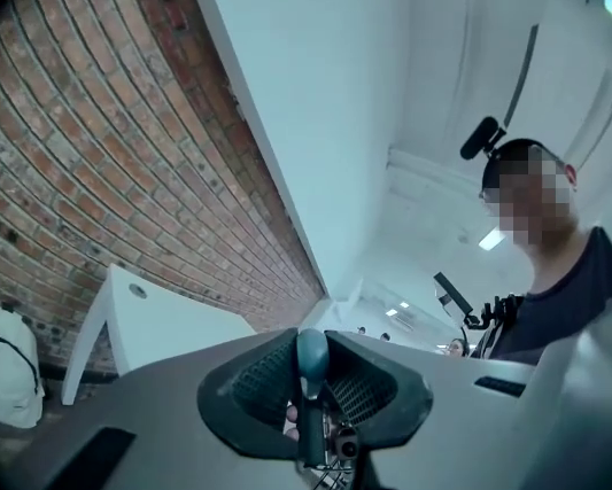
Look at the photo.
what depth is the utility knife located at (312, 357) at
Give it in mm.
It's about 90 millimetres away.

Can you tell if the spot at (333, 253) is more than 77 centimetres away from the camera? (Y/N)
Y

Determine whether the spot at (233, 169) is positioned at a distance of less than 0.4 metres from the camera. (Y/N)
N

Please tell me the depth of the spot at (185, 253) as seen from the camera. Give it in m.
Its depth is about 0.65 metres.

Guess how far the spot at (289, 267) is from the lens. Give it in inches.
56 inches or so.

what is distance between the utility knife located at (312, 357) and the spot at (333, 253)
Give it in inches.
It comes to 63 inches.

